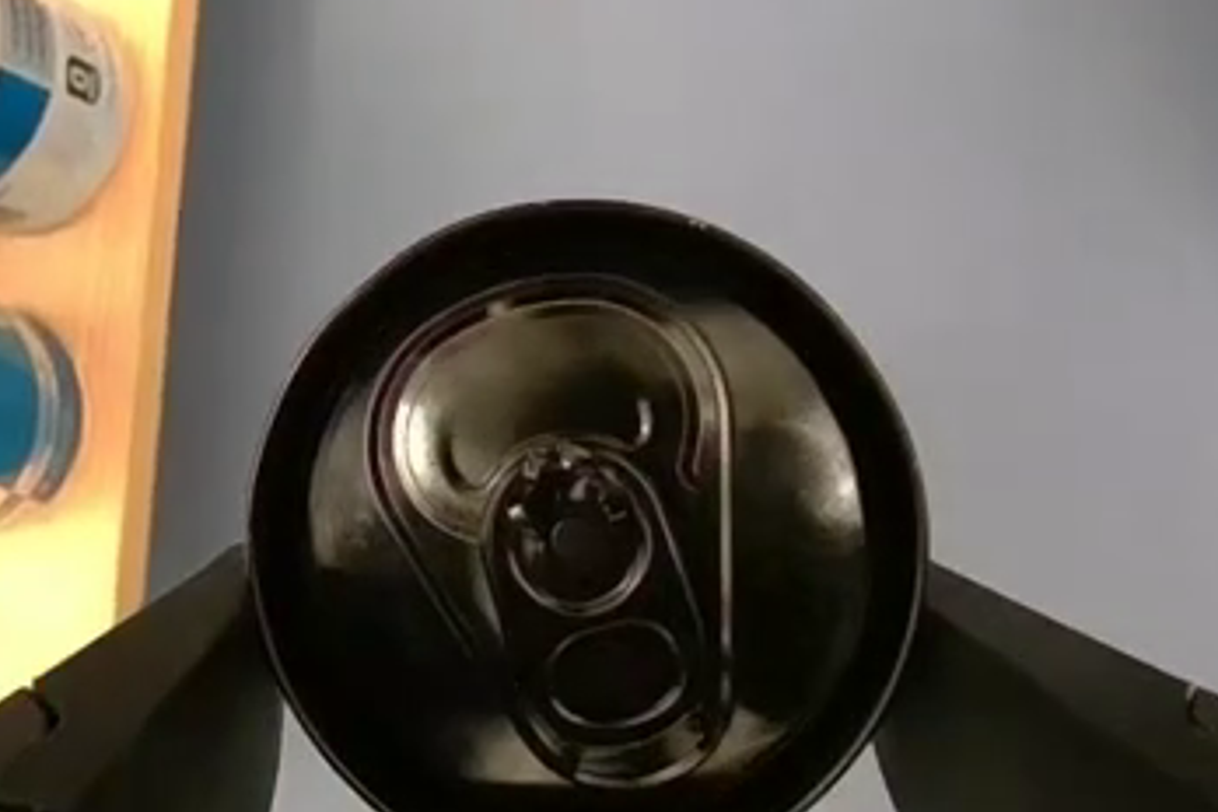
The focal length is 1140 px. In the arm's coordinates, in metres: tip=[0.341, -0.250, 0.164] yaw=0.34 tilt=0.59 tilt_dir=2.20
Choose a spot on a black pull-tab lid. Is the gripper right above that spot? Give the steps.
Black pull-tab lid: pixel (586, 509)
Where the gripper would land: (573, 599)
Error right in the image ≈ 0.003 m
Error up in the image ≈ 0.006 m
Image right, in the arm's axes = (cos(yaw), sin(yaw)) = (cos(0.34), sin(0.34)) = (0.943, 0.333)
Image up, in the arm's axes = (-sin(yaw), cos(yaw)) = (-0.333, 0.943)
Move = error right · image right + error up · image up = 0.003 · (0.943, 0.333) + 0.006 · (-0.333, 0.943) = (0.001, 0.007) m
Target = tip + move = (0.341, -0.250) + (0.001, 0.007) = (0.342, -0.243) m
Distance to move = √(0.001² + 0.007²) = 0.007 m
Lined up (within 0.02 m)? 0.007 < 0.02, so yes
